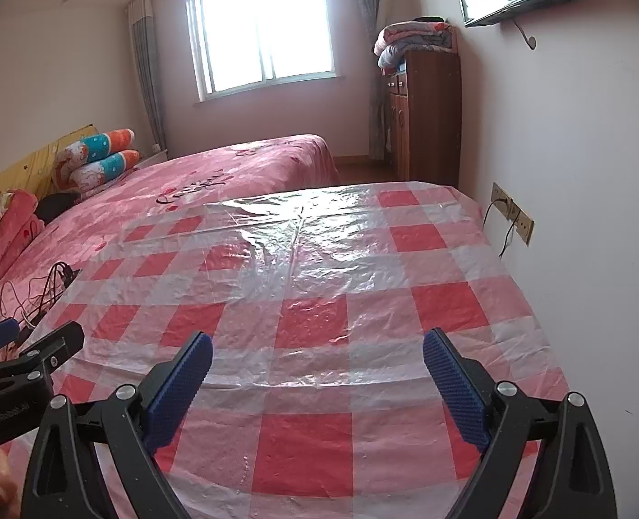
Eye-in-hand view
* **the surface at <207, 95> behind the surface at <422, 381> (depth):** 7 ft
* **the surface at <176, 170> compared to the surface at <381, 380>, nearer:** the surface at <381, 380>
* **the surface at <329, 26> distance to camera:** 6 ft
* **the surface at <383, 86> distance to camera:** 7 ft
